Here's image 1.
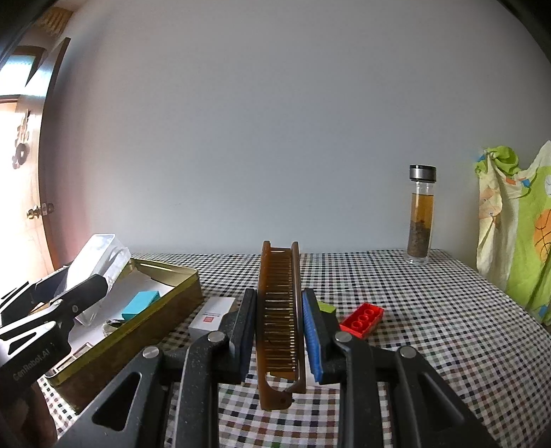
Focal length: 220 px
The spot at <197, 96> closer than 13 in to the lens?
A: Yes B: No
B
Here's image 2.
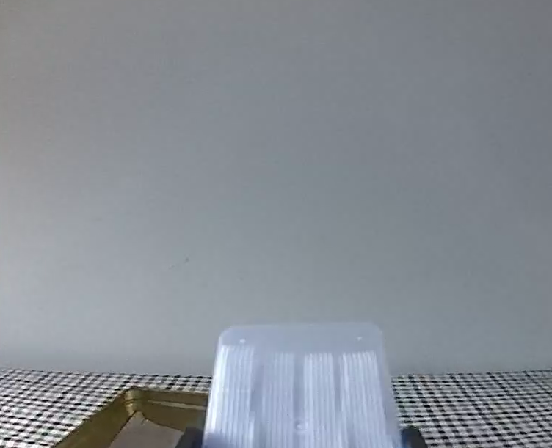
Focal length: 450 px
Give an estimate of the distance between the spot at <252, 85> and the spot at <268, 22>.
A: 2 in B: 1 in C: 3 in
C
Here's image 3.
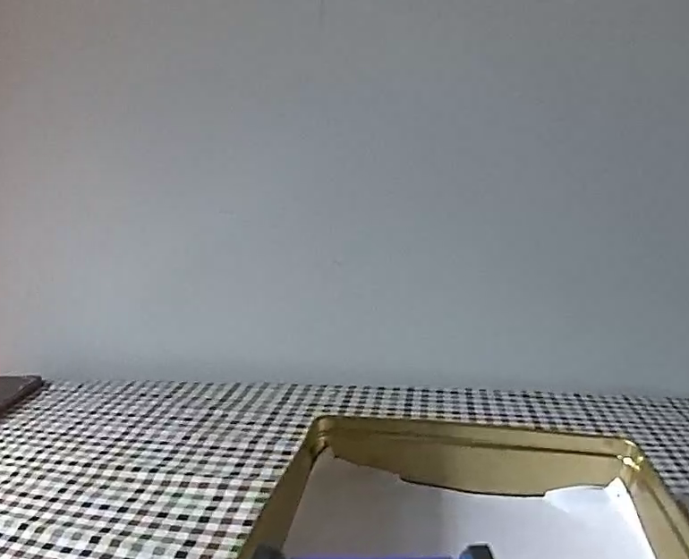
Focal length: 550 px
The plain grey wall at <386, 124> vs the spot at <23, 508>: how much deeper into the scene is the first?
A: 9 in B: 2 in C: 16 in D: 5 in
A
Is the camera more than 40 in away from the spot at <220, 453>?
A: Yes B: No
B
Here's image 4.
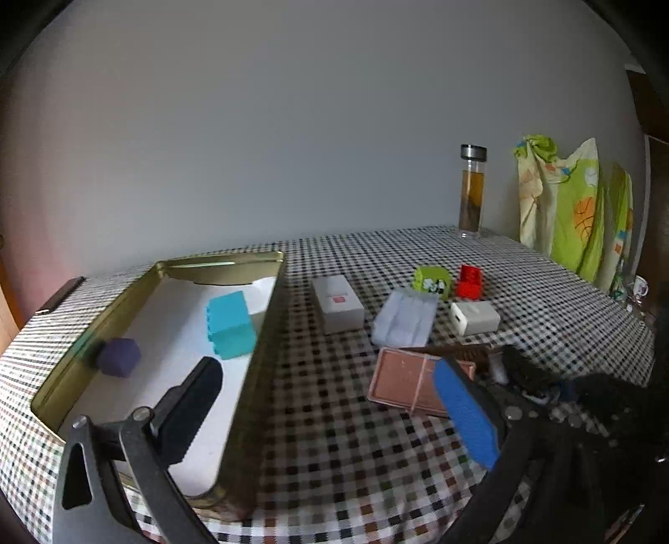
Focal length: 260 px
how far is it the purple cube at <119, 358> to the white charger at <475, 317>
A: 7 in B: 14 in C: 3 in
B
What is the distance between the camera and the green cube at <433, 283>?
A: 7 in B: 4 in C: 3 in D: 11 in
D
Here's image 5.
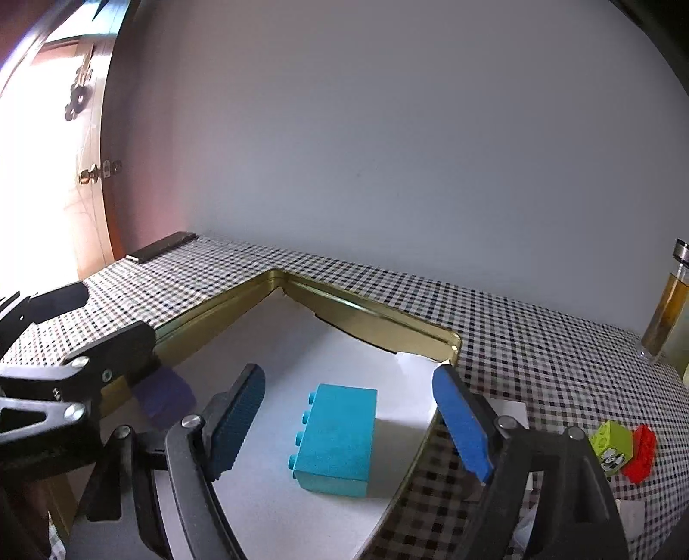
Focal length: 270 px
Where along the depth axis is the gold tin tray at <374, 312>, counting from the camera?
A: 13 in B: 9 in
B
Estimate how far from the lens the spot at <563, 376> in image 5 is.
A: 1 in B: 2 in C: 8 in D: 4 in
C
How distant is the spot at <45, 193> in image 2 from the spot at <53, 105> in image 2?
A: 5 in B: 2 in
A
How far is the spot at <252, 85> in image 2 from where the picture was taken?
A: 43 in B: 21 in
B
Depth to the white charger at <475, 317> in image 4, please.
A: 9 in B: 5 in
A
